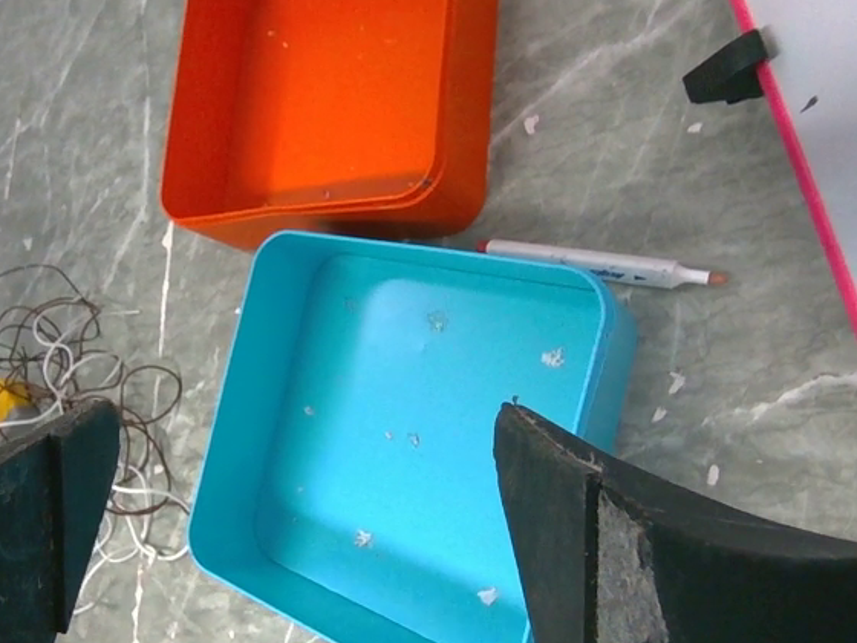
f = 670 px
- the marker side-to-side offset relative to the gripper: 135mm to the right
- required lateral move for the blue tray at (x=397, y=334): right
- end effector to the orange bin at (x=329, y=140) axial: 272mm
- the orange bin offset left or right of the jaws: 4mm to the right
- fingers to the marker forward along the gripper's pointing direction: 132mm
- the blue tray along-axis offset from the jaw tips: 153mm
